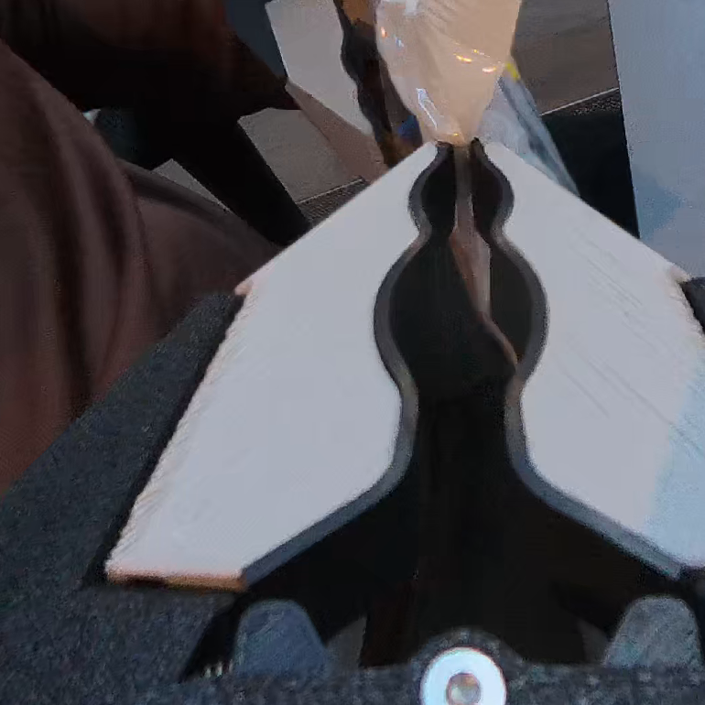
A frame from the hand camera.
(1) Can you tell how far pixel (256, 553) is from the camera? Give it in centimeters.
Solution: 7.1
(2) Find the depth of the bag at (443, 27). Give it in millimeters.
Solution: 132
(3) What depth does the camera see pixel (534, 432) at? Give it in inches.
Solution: 3.0
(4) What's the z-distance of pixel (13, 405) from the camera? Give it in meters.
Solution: 0.288
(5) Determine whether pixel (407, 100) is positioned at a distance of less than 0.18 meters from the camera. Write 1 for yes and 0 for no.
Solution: 1
